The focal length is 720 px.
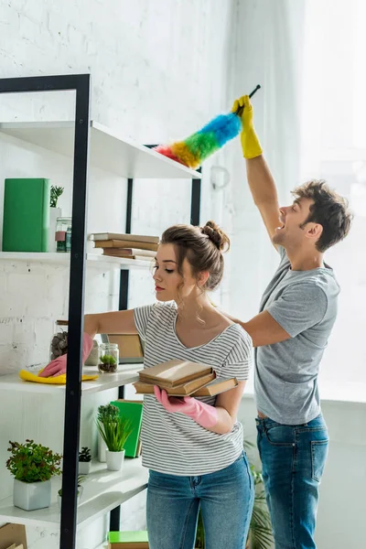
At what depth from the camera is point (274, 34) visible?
3467 millimetres

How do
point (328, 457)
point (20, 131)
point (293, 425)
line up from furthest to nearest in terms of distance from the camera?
point (328, 457)
point (293, 425)
point (20, 131)

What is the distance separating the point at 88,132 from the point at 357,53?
2.11 metres

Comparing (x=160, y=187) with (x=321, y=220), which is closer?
(x=321, y=220)

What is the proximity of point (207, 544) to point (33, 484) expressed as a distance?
48cm

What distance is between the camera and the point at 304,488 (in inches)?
85.4

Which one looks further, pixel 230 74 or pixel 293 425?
pixel 230 74

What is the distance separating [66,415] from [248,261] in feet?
6.49

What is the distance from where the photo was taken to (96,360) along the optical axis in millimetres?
2098

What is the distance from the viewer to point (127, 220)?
265cm

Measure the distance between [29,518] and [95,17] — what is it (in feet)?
5.02

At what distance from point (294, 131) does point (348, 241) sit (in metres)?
0.58

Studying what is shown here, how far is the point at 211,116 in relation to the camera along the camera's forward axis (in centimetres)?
341

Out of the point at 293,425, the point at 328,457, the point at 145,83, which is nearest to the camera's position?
the point at 293,425

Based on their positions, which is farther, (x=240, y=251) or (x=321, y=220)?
(x=240, y=251)

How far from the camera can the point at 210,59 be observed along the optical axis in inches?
132

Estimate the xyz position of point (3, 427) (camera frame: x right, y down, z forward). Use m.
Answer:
(-0.48, 0.41, 1.92)

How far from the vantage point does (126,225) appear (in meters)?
2.65

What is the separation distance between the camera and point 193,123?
321cm

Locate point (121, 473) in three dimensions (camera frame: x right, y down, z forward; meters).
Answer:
(-0.19, 0.61, 2.19)

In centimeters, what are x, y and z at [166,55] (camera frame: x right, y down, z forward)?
(-7, -90, 293)

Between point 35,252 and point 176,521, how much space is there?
769mm

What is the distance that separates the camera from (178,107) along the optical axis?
3.06 meters
